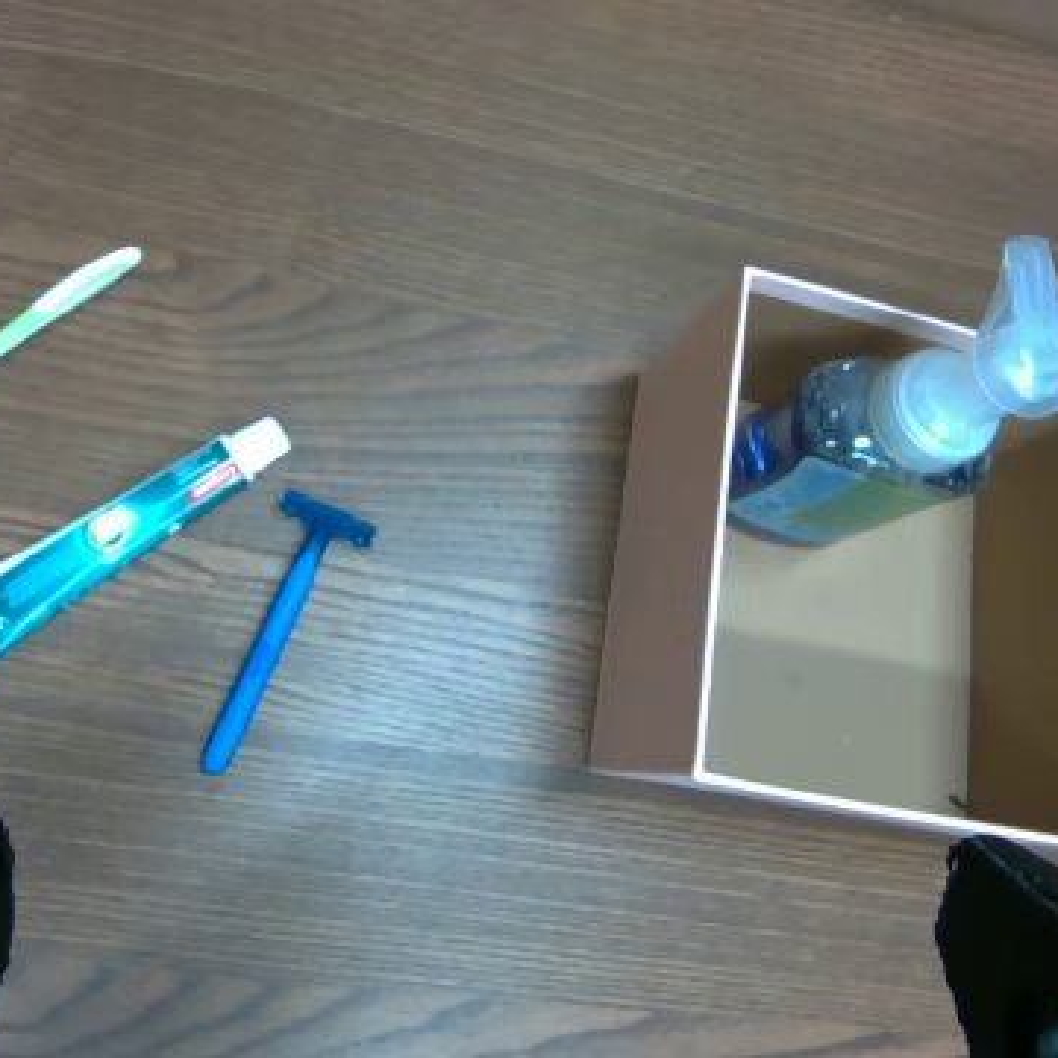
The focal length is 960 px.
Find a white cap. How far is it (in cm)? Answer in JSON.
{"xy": [260, 442], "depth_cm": 38.0}
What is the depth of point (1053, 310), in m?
0.293
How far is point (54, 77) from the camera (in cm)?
41.8
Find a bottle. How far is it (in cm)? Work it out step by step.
Position in the image: (874, 445)
Opposite edges: (873, 356), (963, 493)
Size in the image = √((963 - 873)² + (493 - 356)²) = 164 px
Physical size ≈ 6.1 cm
Distance = focal length × physical size / size in the image = 960 × 6.1 / 164 = 35.7 cm
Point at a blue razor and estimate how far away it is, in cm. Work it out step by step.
Position in the image: (333, 524)
Opposite edges: (212, 774), (334, 506)
Size in the image = √((334 - 212)² + (774 - 506)²) = 294 px
Physical size ≈ 11.4 cm
Distance = focal length × physical size / size in the image = 960 × 11.4 / 294 = 37.2 cm
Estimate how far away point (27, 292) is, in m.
0.393
